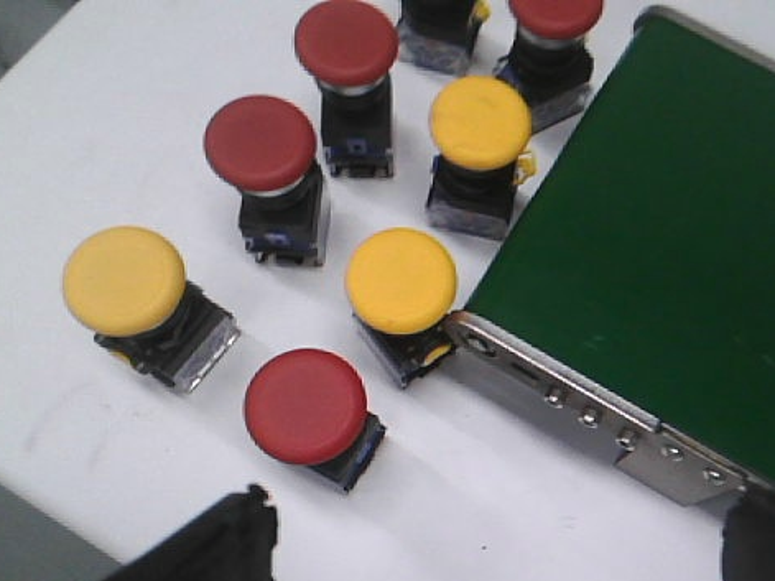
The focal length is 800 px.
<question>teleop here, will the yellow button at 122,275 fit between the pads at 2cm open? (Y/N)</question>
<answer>N</answer>
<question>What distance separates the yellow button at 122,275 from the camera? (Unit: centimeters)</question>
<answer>26.5</answer>
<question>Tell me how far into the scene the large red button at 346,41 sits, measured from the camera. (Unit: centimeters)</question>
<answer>30.0</answer>
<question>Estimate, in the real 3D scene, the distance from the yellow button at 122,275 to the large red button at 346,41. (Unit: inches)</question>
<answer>4.6</answer>
